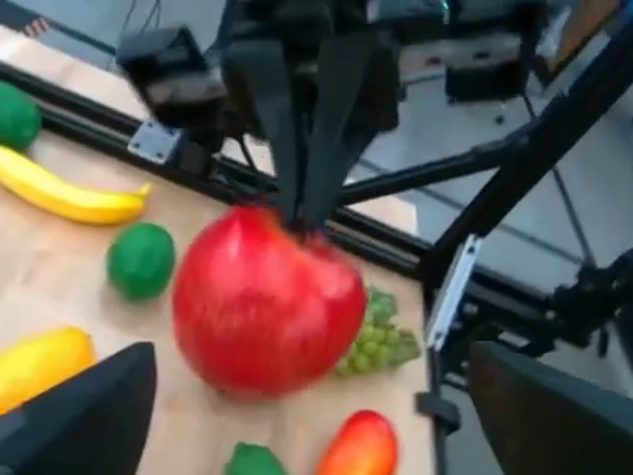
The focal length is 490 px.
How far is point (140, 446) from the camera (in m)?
0.098
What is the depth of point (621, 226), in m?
3.119
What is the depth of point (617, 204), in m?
3.302
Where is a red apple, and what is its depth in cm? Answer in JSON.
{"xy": [270, 296], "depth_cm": 17.2}
